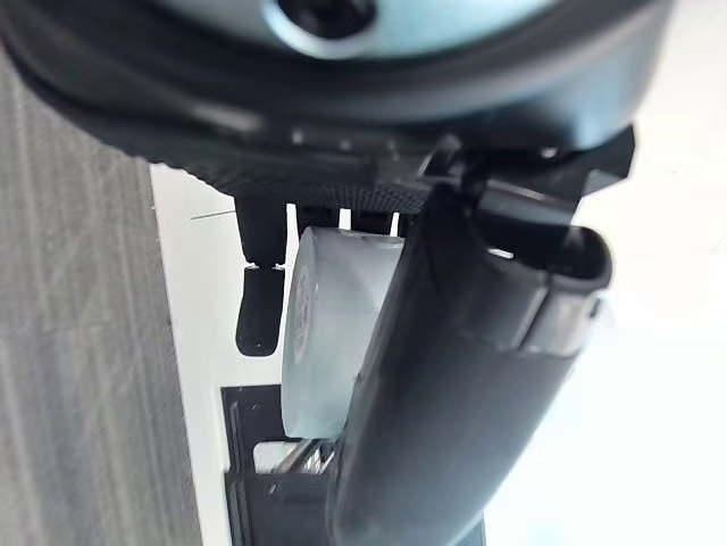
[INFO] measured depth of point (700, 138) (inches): 27
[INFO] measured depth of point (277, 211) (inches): 5
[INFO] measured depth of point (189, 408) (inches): 34
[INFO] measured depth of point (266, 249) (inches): 6
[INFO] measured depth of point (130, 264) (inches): 33
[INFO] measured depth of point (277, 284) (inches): 6
